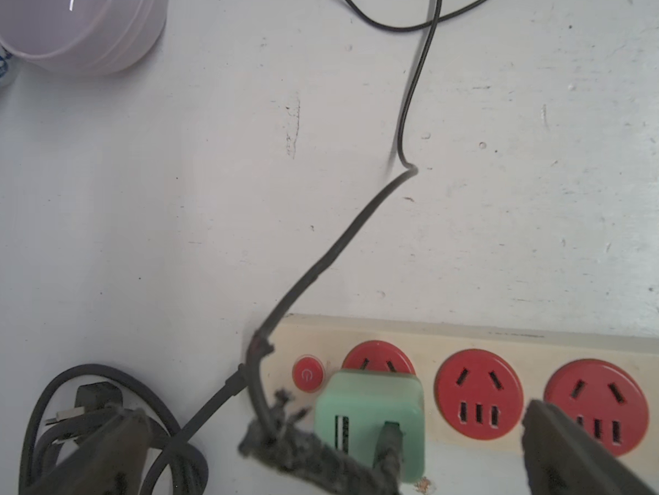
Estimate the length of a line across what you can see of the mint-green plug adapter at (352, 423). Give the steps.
Actual size ≈ 4.0 cm
Opposite edges: (314, 420), (424, 430)
Apparent size = √((424 - 314)² + (430 - 420)²) = 110 px
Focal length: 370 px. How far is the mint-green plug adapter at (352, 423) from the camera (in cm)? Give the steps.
Depth = focal length × actual size / apparent size = 370 × 4.0 / 110 = 13.5 cm
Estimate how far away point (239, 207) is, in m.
0.24
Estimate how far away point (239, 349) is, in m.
0.23
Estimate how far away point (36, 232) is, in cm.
30.1
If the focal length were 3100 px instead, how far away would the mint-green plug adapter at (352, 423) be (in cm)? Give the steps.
Depth = focal length × actual size / apparent size = 3100 × 4.0 / 110 = 112.7 cm
